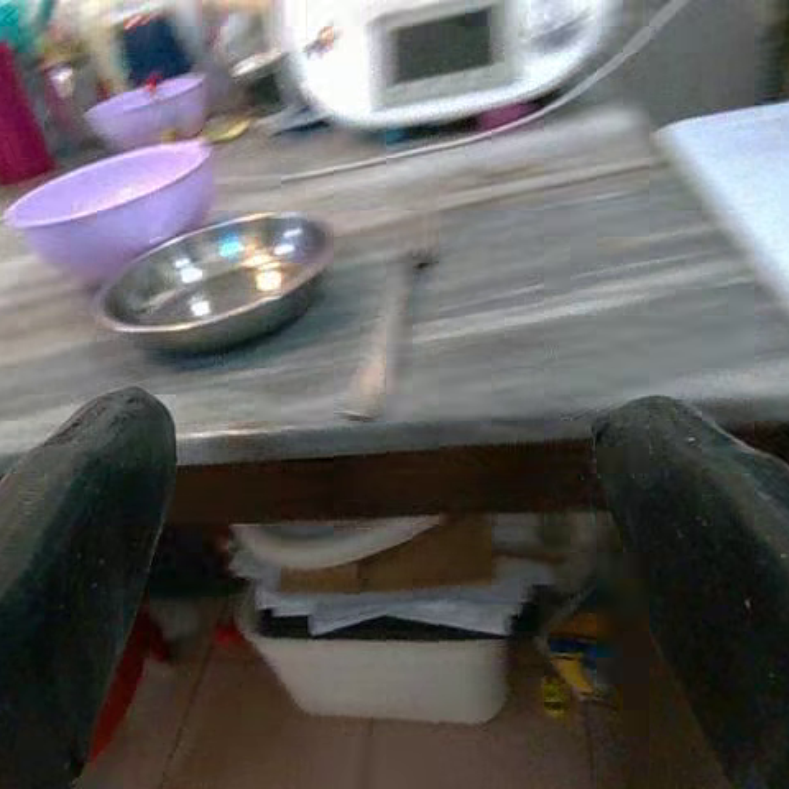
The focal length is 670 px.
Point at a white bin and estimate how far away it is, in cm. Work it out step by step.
Pixel: (408, 681)
Endpoints: (258, 650), (506, 693)
Span in the image = √((506 - 258)² + (693 - 650)²) = 252 px
True span ≈ 30.5 cm
Distance from the camera = focal length × true span / span in the image = 670 × 30.5 / 252 = 81.1 cm
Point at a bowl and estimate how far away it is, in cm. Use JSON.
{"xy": [112, 209], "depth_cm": 37.9}
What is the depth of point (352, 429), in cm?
26.2
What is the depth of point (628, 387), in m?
0.250
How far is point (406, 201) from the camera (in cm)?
45.7
